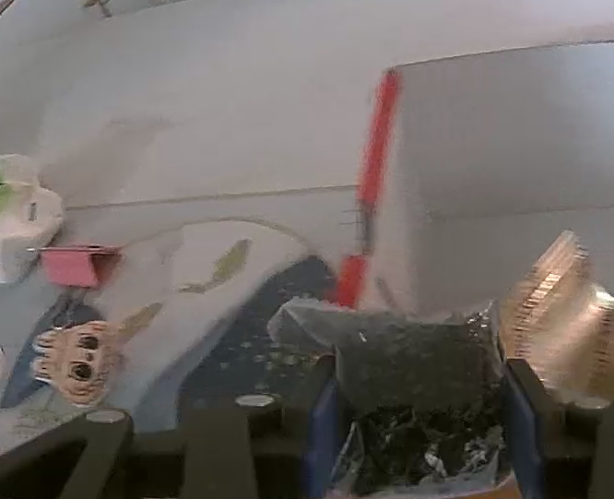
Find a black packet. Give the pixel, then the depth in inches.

[414, 376], 5.1 inches

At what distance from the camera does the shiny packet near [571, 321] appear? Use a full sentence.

Seen from the camera, the shiny packet near [571, 321] lies at a depth of 10.1 inches.

